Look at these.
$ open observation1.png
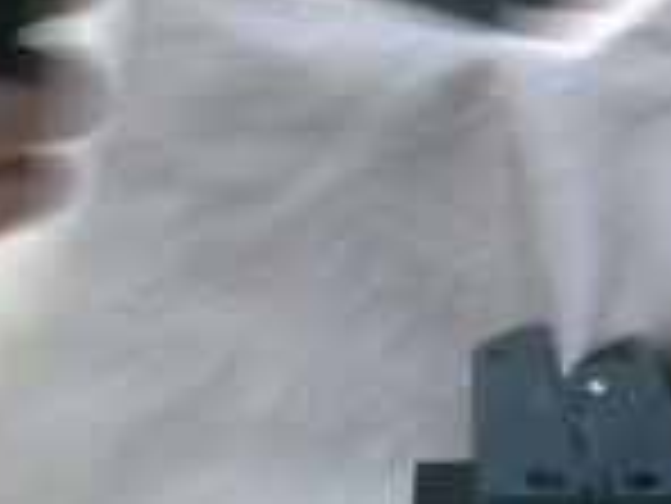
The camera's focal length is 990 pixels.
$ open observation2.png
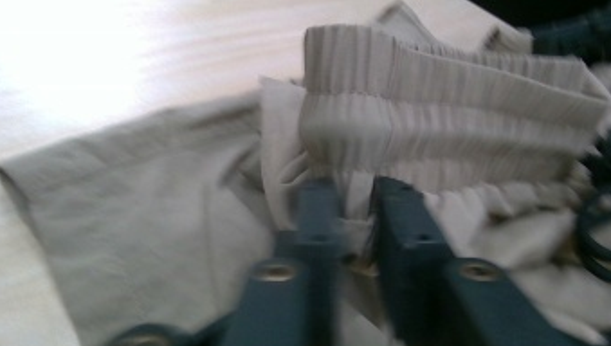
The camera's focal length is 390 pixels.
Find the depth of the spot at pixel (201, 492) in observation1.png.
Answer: ~22.3 cm
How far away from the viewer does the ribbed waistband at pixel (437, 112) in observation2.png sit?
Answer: ~16.7 cm
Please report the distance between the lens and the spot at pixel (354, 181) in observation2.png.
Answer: ~13.7 cm
